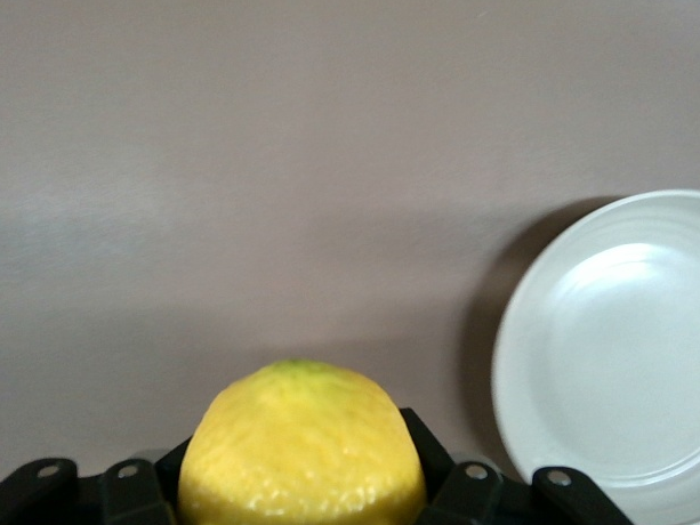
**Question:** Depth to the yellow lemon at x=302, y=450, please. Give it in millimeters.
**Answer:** 100

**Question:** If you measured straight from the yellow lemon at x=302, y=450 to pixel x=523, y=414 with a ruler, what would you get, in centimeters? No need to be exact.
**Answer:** 19

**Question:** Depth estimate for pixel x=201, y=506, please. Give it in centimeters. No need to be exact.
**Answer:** 9

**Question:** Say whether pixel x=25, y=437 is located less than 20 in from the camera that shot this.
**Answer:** Yes.

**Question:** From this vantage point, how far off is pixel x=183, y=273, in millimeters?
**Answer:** 243

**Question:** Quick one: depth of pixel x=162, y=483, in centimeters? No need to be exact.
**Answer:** 11

